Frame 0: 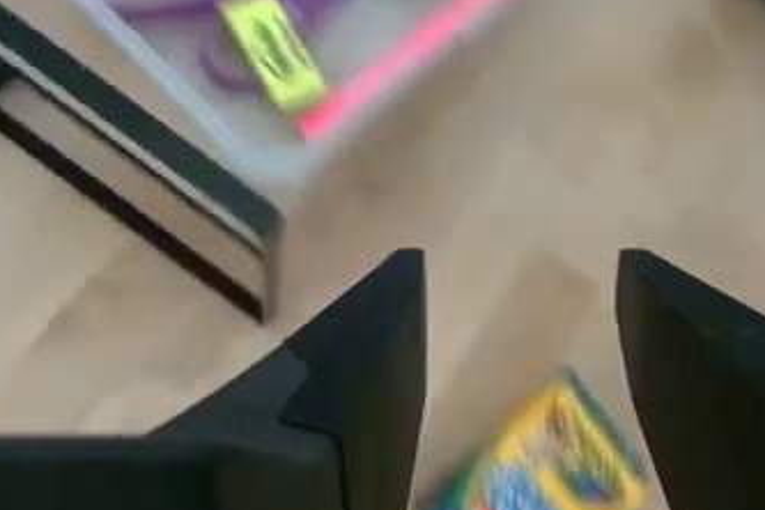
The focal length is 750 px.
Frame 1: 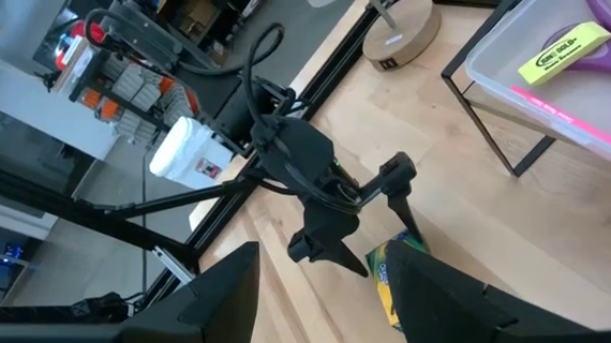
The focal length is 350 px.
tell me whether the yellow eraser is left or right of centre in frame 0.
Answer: left
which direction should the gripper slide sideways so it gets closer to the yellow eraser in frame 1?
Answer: right
